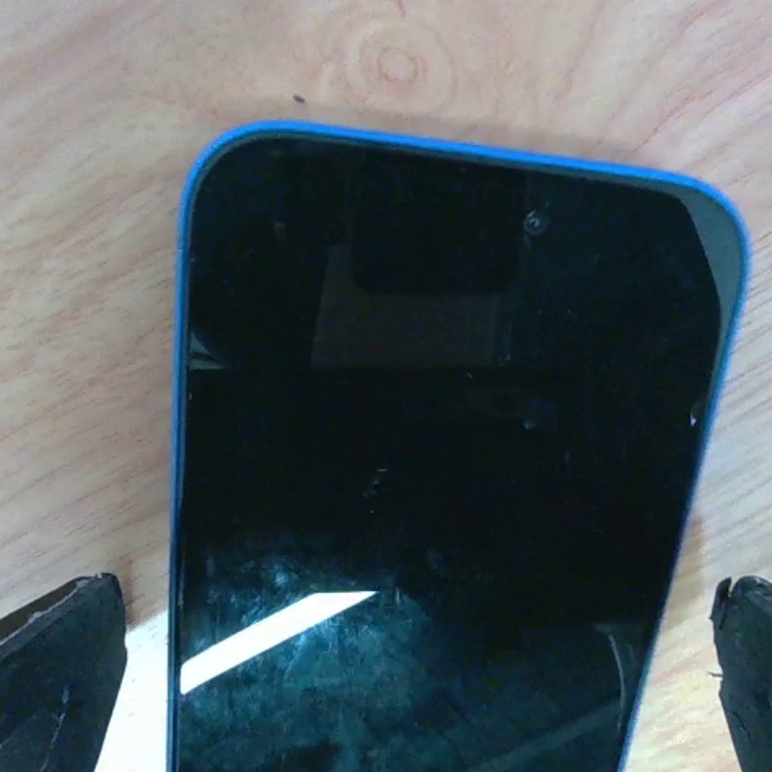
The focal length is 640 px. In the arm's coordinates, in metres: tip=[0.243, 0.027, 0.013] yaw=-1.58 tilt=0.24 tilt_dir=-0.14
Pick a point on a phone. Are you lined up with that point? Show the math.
Phone: at (453, 349)
Spot straight below the gripper: (417, 605)
Error right in the picture ≈ 0.005 m
Error up in the picture ≈ 0.039 m
Picture right, in the arm's axes = (cos(yaw), sin(yaw)) = (cos(-1.58), sin(-1.58)) = (-0.009, -1.000)
Picture up, in the arm's axes = (-sin(yaw), cos(yaw)) = (1.000, -0.009)
Move = error right × picture right + error up × picture up = 0.005 × (-0.009, -1.000) + 0.039 × (1.000, -0.009) = (0.039, -0.005) m
Target = tip + move = (0.243, 0.027) + (0.039, -0.005) = (0.282, 0.022) m
Distance to move = √(0.039² + (-0.005)²) = 0.039 m
Lined up (within 0.02 m)? 0.039 ≥ 0.02, so no
